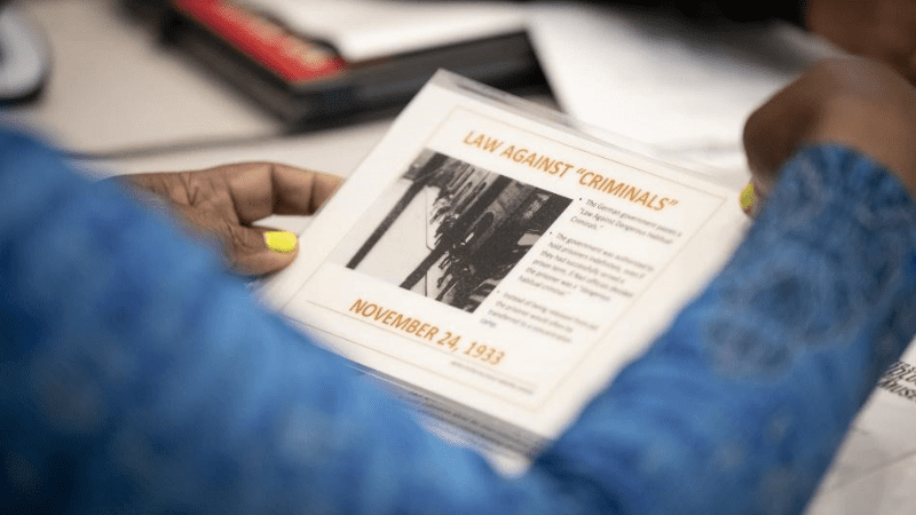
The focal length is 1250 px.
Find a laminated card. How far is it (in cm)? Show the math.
Position in the image: (504, 264)
Opposite edges: (267, 295), (744, 227)
Apparent span = sqrt((744 - 267)^2 + (295 - 227)^2) = 482 px
Physical span: about 23.0 cm
Distance = focal length * physical span / apparent span = 1250 * 23.0 / 482 = 59.6 cm
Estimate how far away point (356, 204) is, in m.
0.62
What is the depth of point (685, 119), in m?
0.82
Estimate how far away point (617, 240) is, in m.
0.59
